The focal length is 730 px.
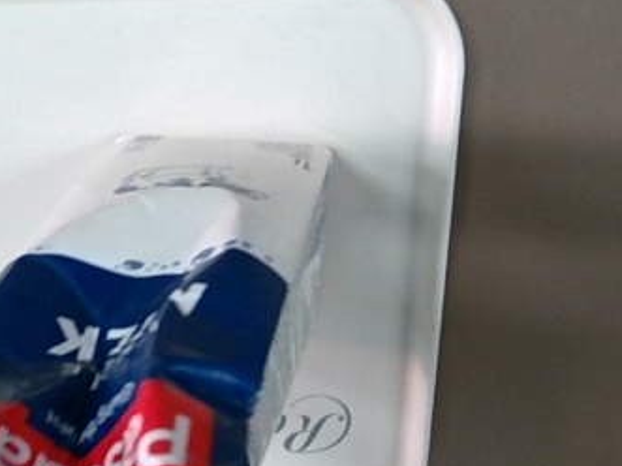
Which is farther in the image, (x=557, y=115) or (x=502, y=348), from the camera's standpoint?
(x=502, y=348)

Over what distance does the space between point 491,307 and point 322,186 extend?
3.55 inches

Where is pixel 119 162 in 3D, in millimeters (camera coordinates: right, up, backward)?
(-61, 22, -227)

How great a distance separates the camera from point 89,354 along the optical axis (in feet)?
0.394

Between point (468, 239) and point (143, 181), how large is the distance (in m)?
0.127

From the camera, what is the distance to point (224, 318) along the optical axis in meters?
0.121

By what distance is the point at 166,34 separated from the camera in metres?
0.252

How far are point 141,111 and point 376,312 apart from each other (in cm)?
11.3

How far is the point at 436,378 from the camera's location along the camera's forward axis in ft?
0.925

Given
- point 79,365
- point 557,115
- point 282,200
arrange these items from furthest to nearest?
1. point 557,115
2. point 282,200
3. point 79,365

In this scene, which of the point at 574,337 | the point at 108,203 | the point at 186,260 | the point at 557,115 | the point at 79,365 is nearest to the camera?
the point at 79,365

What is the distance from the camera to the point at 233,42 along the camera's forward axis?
25.1 cm

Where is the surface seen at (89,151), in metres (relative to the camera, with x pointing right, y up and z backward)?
(-0.083, 0.031, -0.266)

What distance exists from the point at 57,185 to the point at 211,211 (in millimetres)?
135

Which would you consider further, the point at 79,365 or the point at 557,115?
the point at 557,115

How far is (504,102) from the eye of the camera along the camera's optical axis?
25.2cm

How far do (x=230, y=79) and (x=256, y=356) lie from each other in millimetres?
159

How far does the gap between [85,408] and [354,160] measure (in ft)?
0.539

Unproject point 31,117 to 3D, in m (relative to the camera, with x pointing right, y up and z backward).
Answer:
(-0.105, 0.044, -0.264)

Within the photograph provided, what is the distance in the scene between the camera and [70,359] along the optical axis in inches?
4.63

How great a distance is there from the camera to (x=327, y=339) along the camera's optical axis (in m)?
0.279

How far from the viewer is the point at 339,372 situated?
0.928 ft
